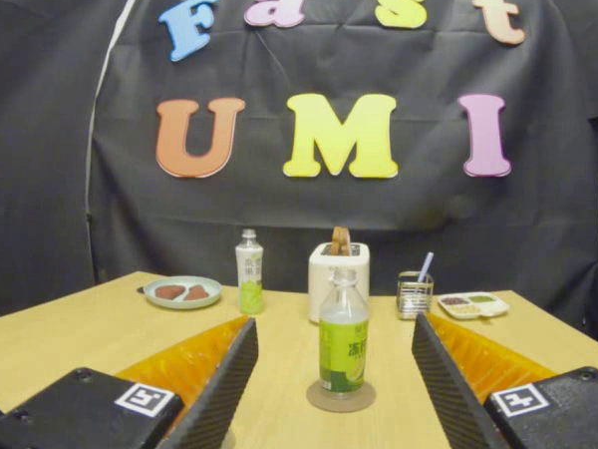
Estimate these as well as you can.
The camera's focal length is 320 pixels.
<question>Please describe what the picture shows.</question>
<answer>The picture shows a gripper with orange-lined fingers facing a wooden table set with various items, in front of a dark backdrop decorated with large colourful letters.</answer>
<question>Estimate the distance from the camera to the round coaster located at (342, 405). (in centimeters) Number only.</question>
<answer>35.7</answer>
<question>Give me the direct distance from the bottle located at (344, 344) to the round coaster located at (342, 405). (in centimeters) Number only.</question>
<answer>10.8</answer>
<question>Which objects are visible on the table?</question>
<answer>The table holds two bottles with green on them, a white container with a brown item in its top, a plate of brown food-like items, a wire mesh holder, a sectioned white dish and a round coaster.</answer>
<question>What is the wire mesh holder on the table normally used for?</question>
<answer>It is normally used for keeping pens, utensils or similar slender items upright and organised.</answer>
